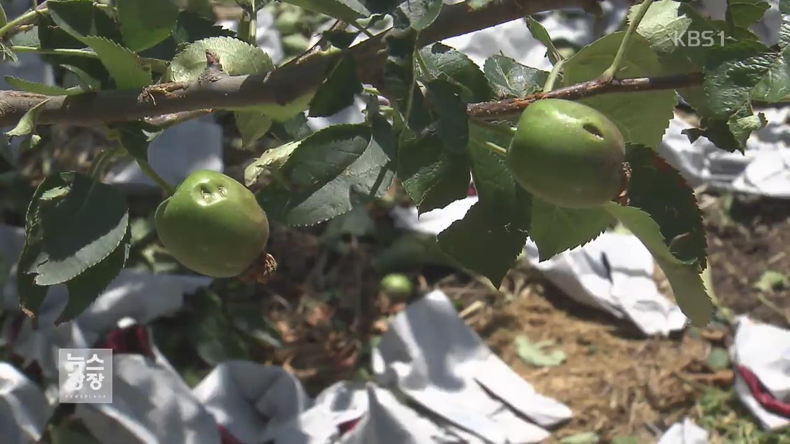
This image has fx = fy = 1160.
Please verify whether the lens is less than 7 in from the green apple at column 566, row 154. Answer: No.
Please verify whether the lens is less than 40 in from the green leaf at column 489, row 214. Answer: Yes.
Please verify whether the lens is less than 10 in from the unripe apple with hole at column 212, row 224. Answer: No.
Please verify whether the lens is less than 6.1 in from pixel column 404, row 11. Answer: No.
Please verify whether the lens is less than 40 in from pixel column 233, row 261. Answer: Yes.
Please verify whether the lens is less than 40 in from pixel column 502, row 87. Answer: Yes.
